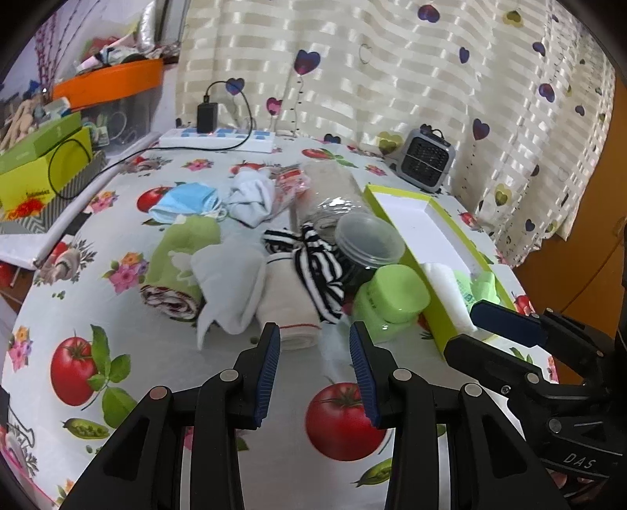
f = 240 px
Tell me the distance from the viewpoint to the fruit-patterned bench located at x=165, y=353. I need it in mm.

161 millimetres

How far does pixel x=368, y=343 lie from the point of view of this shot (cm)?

9.8 centimetres

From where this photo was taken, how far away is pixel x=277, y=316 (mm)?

167 millimetres

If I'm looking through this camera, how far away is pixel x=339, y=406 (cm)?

16.7 centimetres

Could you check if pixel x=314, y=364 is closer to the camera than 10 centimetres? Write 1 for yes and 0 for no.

0

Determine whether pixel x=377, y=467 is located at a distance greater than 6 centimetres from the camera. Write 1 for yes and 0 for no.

1

